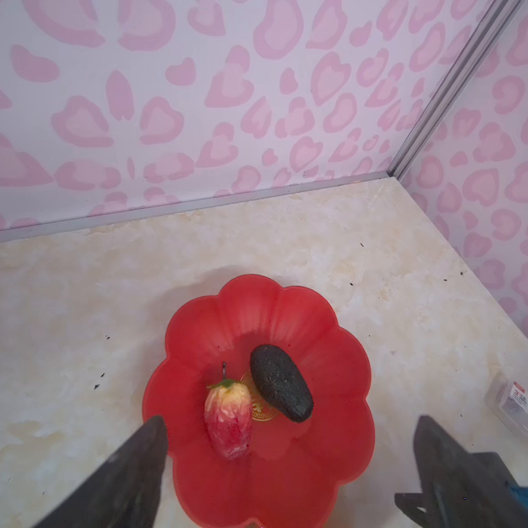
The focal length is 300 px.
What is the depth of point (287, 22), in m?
0.379
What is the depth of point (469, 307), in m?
0.551
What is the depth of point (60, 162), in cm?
37.5
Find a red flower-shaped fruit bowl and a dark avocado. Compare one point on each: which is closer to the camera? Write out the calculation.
Red flower-shaped fruit bowl: at (273, 488), depth ≈ 29.7 cm
Dark avocado: at (279, 382), depth ≈ 32.8 cm
Depths: 29.7 < 32.8
Answer: red flower-shaped fruit bowl
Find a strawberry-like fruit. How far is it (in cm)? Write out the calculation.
Position in the image: (229, 398)
Edge pixels: (204, 412), (251, 412)
Size in pixels = 251 - 204 = 47 px
Real size ≈ 4.8 cm
Distance from the camera = focal length × real size / size in pixels = 300 × 4.8 / 47 = 30.6 cm
